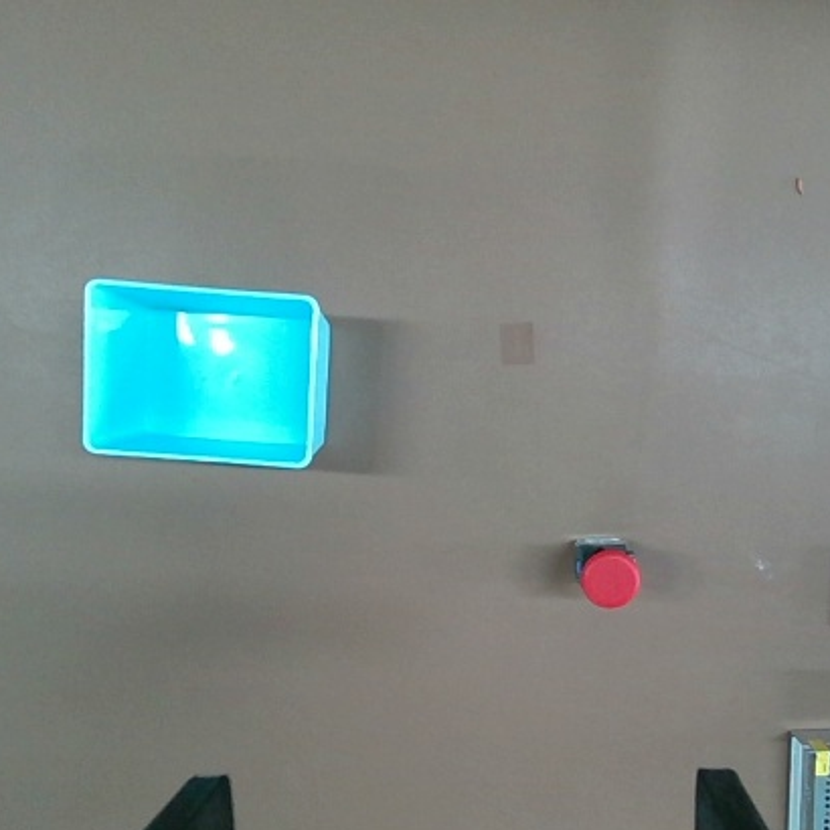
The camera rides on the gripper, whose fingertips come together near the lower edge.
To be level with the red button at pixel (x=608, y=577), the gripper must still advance 347 millimetres.
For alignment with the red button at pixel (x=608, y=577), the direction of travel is right.
